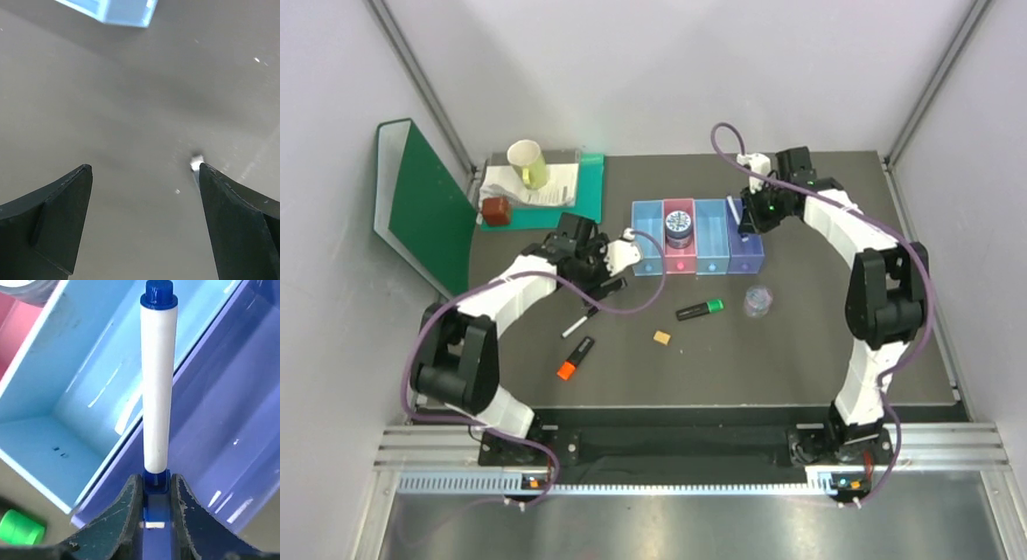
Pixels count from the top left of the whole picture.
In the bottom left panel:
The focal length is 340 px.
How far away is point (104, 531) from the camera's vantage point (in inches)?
3.36

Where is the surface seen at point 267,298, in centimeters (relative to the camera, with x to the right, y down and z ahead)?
(8.1, -7.7, 21.2)

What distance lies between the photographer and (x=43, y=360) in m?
0.21

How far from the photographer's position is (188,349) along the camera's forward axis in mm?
164

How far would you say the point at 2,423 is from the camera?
21.6cm

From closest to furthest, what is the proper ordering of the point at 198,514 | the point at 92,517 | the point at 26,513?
the point at 198,514 → the point at 92,517 → the point at 26,513

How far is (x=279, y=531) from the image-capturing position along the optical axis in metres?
0.23

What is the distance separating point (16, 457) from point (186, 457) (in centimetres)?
11.1

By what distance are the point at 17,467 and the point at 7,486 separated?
10.9 cm

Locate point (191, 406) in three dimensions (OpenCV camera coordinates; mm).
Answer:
(36, -9, 234)

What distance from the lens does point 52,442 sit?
0.23 metres

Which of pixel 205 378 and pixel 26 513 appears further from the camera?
pixel 26 513

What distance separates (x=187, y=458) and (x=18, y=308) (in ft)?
0.56

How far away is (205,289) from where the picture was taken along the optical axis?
0.23 metres

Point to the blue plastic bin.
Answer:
[64, 408]

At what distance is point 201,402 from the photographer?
0.23 m

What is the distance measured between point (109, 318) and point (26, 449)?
0.353ft

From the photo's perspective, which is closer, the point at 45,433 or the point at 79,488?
the point at 79,488

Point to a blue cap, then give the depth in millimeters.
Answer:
(159, 294), 86 millimeters
